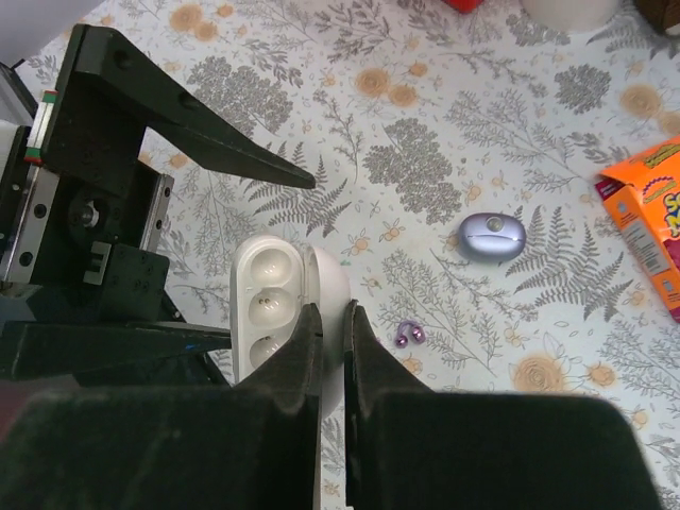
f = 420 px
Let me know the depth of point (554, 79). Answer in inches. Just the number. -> 18.1
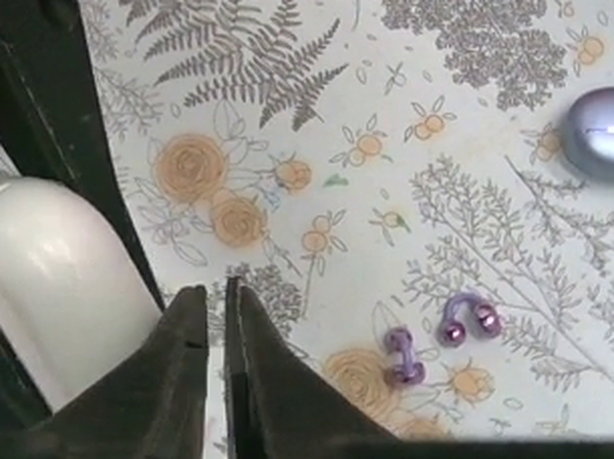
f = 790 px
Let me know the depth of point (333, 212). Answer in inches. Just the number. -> 16.7
